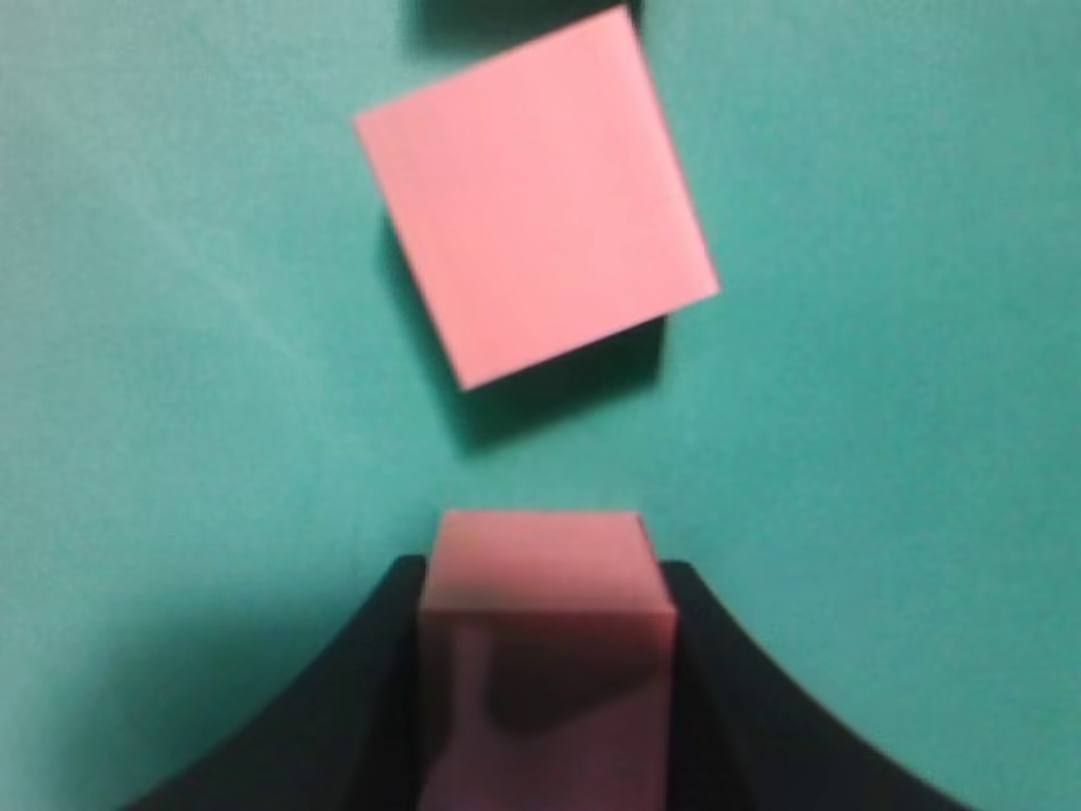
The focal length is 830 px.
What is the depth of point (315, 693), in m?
0.082
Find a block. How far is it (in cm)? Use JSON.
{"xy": [527, 169], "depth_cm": 8.5}
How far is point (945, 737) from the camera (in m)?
0.130
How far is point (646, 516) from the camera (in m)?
0.122
